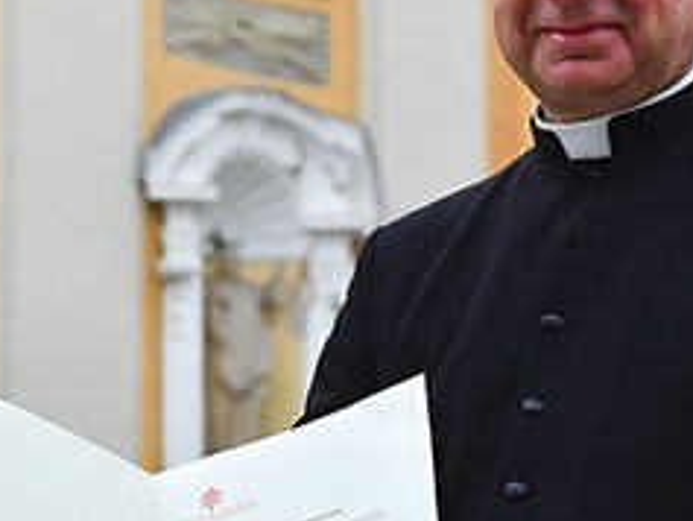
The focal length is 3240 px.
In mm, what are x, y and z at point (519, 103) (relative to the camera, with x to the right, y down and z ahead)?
(1054, -956, 19781)

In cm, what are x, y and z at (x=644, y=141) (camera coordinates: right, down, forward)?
(31, -12, 337)

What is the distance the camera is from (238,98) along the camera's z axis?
1820 centimetres

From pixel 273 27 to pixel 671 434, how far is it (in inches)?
620

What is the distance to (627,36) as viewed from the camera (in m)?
3.26

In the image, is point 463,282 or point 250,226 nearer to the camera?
point 463,282

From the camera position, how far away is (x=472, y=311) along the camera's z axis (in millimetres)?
3418

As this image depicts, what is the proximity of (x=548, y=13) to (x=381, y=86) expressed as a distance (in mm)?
15865

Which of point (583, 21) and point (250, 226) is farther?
point (250, 226)

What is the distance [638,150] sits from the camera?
3.37 metres

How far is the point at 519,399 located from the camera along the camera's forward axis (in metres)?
3.28

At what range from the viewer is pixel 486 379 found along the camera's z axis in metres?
3.33

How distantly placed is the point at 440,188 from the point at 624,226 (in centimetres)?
1586

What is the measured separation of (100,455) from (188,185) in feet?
47.6

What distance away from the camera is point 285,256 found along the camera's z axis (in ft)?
61.2

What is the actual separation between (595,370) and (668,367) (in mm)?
83

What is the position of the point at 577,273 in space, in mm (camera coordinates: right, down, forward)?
(238, 14, 3331)

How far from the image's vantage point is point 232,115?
59.7 feet

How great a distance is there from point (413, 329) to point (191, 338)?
14354mm

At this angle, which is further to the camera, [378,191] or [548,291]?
[378,191]

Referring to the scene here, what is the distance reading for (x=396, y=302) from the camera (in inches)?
143
